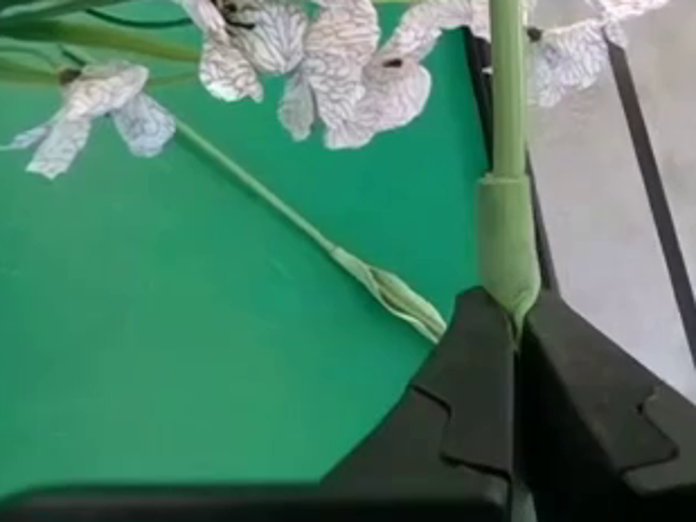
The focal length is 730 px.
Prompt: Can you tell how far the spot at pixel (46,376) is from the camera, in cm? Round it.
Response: 34 cm.

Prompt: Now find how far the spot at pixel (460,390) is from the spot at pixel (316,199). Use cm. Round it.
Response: 36 cm.

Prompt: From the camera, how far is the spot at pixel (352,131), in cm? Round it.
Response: 16 cm.

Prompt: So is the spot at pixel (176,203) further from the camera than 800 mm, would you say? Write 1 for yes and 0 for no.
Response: 0

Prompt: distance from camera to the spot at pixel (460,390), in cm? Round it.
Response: 7 cm.

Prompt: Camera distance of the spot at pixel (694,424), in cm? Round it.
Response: 6 cm.

